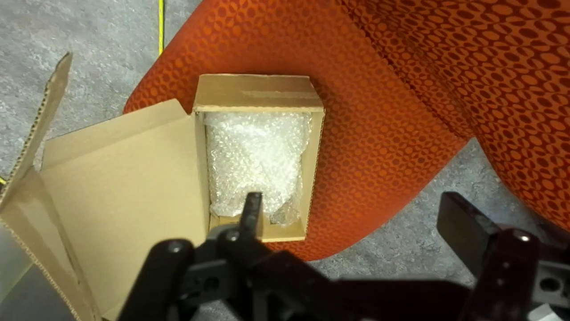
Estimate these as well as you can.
1. How much farther than the surface at <147, 46> is the surface at <425, 199> from the camera?
A: 38.3 cm B: 247.0 cm C: 132.7 cm D: 71.3 cm
A
2. How far away does the surface at <23, 34> sit from the point where this was shot?
A: 85.4 cm B: 152.8 cm C: 47.8 cm D: 273.4 cm
A
3. From the camera's point of view, is the surface at <399, 272> more than 200 cm away?
A: No B: Yes
A
4. Is the surface at <213, 268> more than 20 cm from where the picture was taken?
A: No B: Yes
A
5. Camera distance of the surface at <111, 39>?
A: 88.7 cm B: 19.5 cm C: 41.6 cm D: 189.0 cm
A
6. Quick sanity check: the surface at <105, 76> more than 200 cm out from the camera?
A: No B: Yes
A
